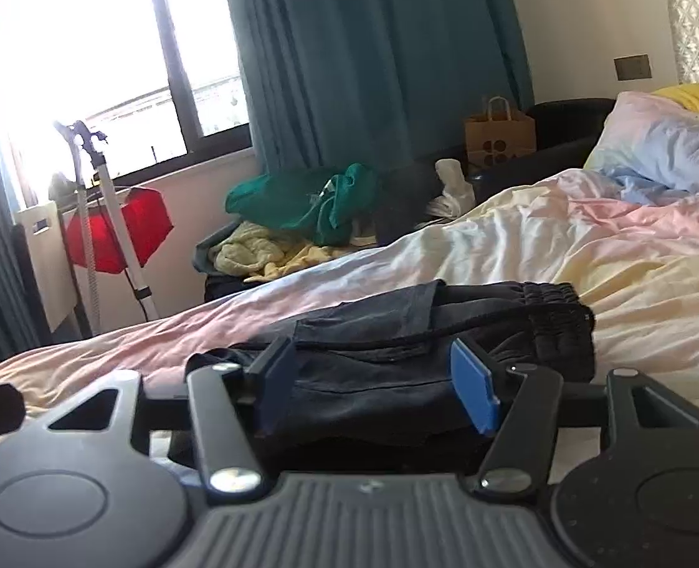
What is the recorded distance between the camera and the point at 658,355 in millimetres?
392

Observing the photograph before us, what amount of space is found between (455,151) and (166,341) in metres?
1.542

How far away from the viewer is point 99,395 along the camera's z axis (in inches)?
3.22

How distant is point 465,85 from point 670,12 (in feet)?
3.343

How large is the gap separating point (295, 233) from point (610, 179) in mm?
1080

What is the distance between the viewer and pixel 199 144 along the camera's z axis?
6.284ft

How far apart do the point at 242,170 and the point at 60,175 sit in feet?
2.964

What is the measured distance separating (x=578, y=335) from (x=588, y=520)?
0.323 metres

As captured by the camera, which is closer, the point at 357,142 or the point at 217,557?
the point at 217,557

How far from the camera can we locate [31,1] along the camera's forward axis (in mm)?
1546

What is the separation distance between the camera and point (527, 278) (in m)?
0.640

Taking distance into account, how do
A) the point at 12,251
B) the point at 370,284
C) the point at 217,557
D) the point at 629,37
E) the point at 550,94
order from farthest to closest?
the point at 550,94
the point at 12,251
the point at 629,37
the point at 370,284
the point at 217,557

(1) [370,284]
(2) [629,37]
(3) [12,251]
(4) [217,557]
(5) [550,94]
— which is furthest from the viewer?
(5) [550,94]

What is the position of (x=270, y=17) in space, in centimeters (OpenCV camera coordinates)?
(-33.2, -106.5, 163.2)

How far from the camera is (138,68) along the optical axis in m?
1.790

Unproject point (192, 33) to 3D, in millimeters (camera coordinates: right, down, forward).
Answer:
(-730, -1111, 1792)

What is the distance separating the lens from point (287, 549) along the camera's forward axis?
0.158 feet

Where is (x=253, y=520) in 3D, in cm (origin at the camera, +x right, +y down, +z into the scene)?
(-1.2, 3.0, 5.2)

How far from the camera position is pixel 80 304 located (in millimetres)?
1393

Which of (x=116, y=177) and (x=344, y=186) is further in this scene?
(x=116, y=177)

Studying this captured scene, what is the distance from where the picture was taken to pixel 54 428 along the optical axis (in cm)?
7.0

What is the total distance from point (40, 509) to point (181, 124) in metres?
2.102

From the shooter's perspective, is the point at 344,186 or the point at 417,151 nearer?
the point at 344,186
